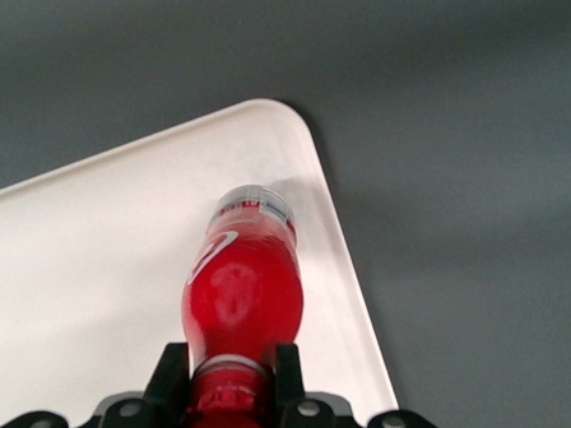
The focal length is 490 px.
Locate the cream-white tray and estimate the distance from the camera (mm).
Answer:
(33, 292), 352 mm

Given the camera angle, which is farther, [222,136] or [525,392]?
[525,392]

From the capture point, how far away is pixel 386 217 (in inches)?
13.17

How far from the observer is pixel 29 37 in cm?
32.1

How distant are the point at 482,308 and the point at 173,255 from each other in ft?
0.707

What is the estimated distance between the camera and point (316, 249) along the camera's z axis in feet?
1.109

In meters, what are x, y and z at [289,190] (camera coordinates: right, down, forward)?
(0.003, -0.016, 0.332)

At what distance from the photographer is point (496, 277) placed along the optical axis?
0.339 m

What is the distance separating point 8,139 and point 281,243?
23.7 cm

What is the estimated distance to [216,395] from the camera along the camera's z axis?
0.431 feet

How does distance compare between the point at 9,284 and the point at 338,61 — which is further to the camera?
the point at 9,284

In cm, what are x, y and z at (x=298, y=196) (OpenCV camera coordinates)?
(0.9, -1.2, 33.2)

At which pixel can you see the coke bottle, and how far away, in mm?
(240, 287), 181 mm

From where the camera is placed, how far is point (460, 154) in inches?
12.82

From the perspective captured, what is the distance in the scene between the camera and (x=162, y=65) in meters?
0.321

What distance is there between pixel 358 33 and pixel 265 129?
0.279 ft

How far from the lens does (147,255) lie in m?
0.344

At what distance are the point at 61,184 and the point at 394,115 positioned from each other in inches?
9.19
